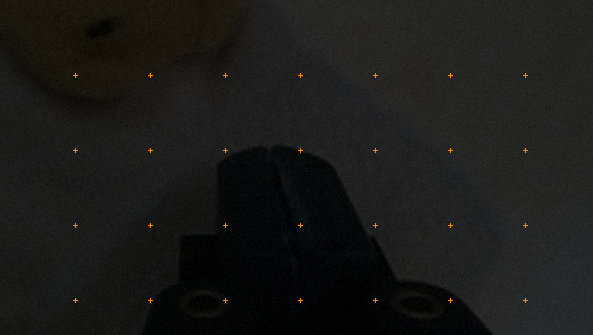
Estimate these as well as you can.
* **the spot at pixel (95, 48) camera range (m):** 0.10
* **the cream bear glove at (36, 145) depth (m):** 0.10
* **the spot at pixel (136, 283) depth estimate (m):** 0.09
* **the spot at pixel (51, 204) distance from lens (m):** 0.10
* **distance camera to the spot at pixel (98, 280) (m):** 0.09
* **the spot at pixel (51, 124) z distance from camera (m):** 0.10
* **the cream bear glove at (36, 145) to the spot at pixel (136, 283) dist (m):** 0.03
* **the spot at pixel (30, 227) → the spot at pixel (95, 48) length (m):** 0.03
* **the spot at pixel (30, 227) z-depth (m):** 0.09
